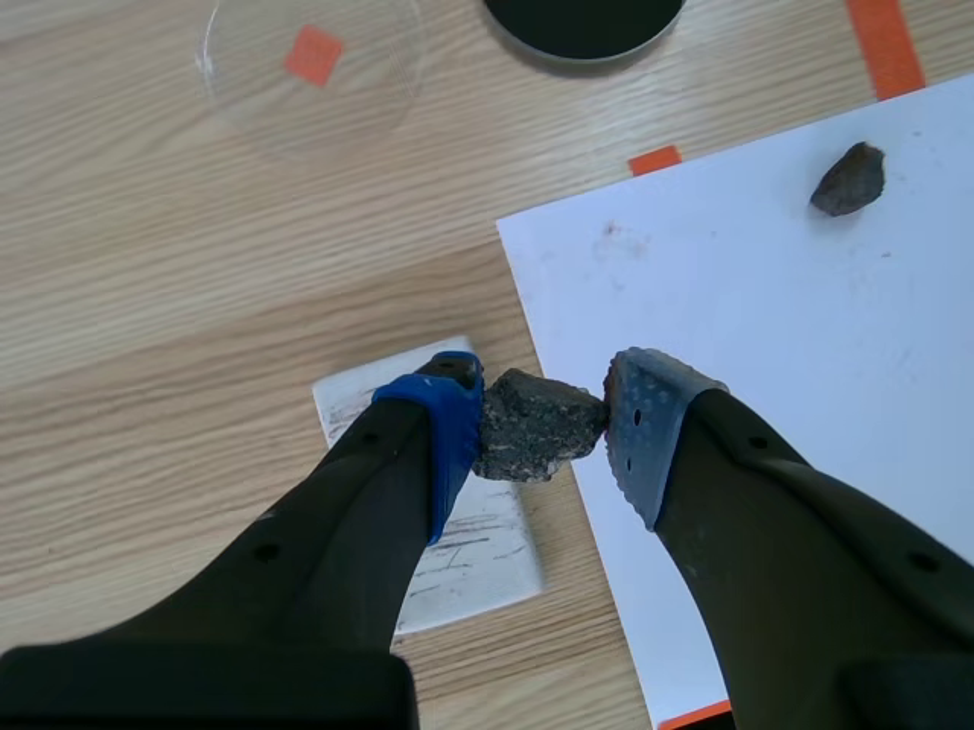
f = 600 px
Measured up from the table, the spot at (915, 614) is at 16.7 cm.
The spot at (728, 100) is 0.0 cm above the table.
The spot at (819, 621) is 15.2 cm above the table.
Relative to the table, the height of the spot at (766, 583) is 14.1 cm.
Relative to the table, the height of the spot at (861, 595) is 16.0 cm.
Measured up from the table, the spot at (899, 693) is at 18.3 cm.
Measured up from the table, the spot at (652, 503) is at 10.9 cm.
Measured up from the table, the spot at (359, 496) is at 14.7 cm.
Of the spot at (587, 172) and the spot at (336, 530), the spot at (587, 172) is lower.
